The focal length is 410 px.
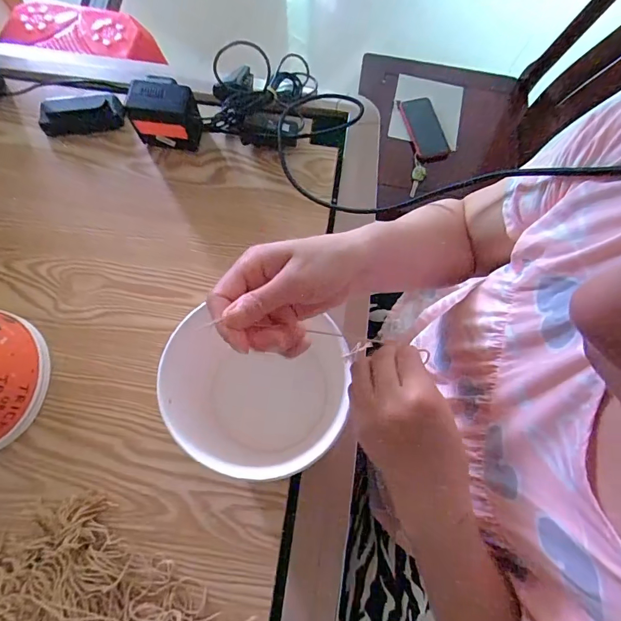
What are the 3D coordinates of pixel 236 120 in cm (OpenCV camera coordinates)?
(-9.7, -25.0, 53.9)

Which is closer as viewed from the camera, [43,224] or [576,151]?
[576,151]

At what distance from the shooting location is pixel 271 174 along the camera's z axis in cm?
55.6

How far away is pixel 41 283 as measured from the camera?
1.670ft

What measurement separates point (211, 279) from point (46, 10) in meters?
0.844

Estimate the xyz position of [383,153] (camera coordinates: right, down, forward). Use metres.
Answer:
(0.172, -0.369, 0.961)

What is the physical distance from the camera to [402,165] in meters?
0.951

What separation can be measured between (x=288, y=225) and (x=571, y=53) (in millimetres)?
878

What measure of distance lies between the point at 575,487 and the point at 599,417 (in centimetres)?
4.9

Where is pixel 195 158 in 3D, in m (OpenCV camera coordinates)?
(-0.159, -0.210, 0.564)

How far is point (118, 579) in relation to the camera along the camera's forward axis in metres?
0.401

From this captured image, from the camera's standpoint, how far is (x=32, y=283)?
508 millimetres

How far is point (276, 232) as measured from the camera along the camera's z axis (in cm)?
53.3

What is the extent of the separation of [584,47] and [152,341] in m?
1.104

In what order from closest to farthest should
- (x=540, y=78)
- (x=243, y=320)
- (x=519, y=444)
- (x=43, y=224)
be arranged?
(x=243, y=320), (x=519, y=444), (x=43, y=224), (x=540, y=78)

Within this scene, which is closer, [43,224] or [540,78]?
[43,224]

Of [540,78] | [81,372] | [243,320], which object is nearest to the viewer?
[243,320]

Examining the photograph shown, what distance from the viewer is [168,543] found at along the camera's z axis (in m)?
0.425

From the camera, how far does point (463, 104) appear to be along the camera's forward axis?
1.000m

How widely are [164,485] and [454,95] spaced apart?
1.038 m

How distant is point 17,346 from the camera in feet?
1.428

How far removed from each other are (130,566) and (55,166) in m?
0.506

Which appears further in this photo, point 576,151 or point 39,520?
point 39,520
